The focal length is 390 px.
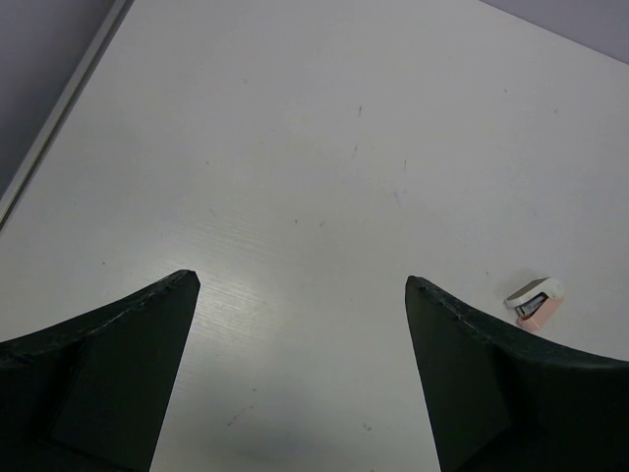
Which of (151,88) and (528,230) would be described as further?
(528,230)

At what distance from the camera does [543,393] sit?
5.9 cm

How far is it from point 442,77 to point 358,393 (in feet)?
1.360

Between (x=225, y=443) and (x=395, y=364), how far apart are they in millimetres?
182

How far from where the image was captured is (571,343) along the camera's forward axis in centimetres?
44.9

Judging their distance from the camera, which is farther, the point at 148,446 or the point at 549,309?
the point at 549,309

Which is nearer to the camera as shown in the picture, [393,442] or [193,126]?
[393,442]

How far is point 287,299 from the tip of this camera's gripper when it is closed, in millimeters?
250

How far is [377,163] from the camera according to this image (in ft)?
1.503

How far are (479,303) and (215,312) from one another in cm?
29.1

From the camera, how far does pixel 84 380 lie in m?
0.080

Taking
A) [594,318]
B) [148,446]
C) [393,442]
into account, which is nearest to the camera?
[148,446]

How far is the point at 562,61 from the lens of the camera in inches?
22.48

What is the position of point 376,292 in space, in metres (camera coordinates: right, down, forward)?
(0.067, 0.057, 0.416)

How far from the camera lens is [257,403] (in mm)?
363

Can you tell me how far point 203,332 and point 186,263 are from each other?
0.232 ft

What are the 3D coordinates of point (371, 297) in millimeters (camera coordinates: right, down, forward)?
(60, 62, 414)

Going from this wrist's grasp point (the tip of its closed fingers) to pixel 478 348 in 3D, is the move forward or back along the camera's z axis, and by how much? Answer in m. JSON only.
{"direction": "back", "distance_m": 0.067}

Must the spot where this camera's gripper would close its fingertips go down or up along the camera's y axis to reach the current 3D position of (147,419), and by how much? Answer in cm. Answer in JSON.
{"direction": "down", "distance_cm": 3.5}

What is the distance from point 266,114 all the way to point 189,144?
95 mm

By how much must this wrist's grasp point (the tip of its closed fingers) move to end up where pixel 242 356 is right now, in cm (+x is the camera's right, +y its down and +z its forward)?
(-6.4, 9.6, 22.2)

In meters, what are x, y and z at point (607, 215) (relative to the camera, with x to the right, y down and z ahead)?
(0.393, -0.032, 0.511)

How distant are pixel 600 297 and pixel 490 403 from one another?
512 millimetres

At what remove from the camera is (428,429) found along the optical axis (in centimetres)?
39.0

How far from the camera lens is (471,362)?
86 millimetres

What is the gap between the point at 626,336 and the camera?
1.533 feet

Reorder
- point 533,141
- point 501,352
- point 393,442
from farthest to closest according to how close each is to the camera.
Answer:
point 533,141 → point 393,442 → point 501,352
